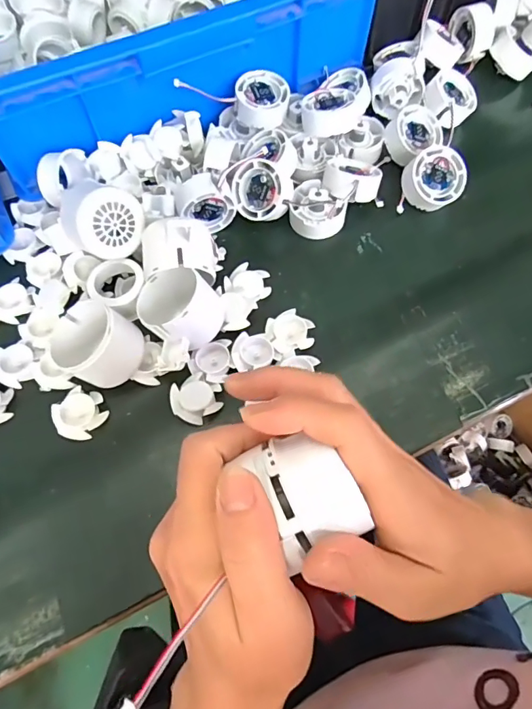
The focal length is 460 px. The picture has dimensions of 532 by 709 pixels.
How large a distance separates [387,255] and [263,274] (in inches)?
4.79

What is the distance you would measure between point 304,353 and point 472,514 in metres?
0.199

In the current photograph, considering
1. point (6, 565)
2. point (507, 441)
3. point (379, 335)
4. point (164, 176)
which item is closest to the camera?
point (6, 565)

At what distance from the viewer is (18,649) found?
300 mm

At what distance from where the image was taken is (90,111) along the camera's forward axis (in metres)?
0.414

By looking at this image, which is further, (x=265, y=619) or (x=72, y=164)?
(x=72, y=164)

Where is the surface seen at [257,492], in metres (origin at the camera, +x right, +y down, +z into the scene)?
(-0.003, 0.051, 0.168)

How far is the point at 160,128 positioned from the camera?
0.444m

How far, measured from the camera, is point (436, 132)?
462mm

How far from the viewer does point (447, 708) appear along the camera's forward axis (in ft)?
0.747

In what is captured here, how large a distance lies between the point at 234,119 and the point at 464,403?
1.184ft

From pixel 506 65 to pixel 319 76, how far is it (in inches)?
8.37

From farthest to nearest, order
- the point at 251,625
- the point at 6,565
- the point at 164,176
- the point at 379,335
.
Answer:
the point at 164,176
the point at 379,335
the point at 6,565
the point at 251,625

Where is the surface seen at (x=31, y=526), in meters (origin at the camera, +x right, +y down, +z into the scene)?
(-0.172, 0.126, 0.335)

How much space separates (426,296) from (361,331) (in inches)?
2.73

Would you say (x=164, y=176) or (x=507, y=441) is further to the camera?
(x=507, y=441)

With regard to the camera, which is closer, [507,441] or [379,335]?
[379,335]

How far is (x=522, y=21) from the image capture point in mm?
507

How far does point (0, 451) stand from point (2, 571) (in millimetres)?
89

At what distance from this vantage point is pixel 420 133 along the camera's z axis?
0.458 m

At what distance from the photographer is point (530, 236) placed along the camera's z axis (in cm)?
42.7

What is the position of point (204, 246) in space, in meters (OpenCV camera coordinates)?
(-0.050, -0.089, 0.376)

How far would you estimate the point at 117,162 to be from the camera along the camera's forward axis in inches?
17.50
